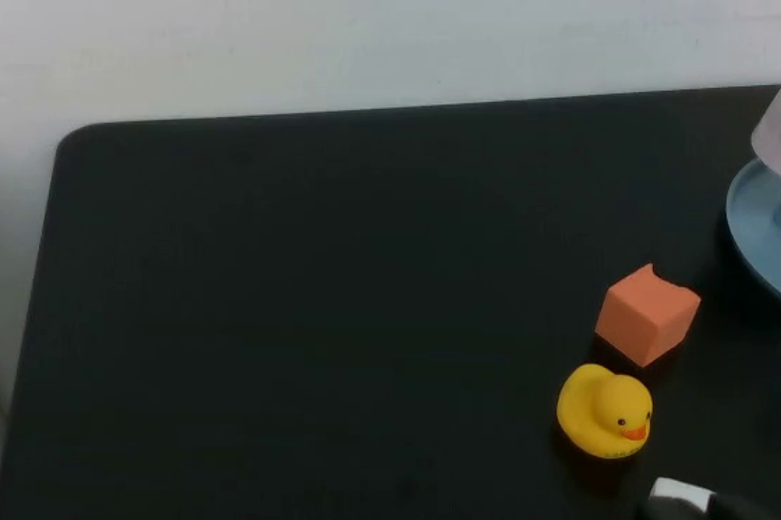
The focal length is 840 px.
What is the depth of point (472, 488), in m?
0.44
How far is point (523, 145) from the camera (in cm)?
64.3
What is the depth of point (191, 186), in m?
0.60
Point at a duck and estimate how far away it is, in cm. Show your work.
Pixel: (604, 407)
Edge pixels: (558, 397), (649, 429)
Size in pixels = √((649 − 558)² + (429 − 397)²) = 96 px
Real size ≈ 4.9 cm
Distance from the camera = focal length × real size / size in pixels = 840 × 4.9 / 96 = 42.9 cm
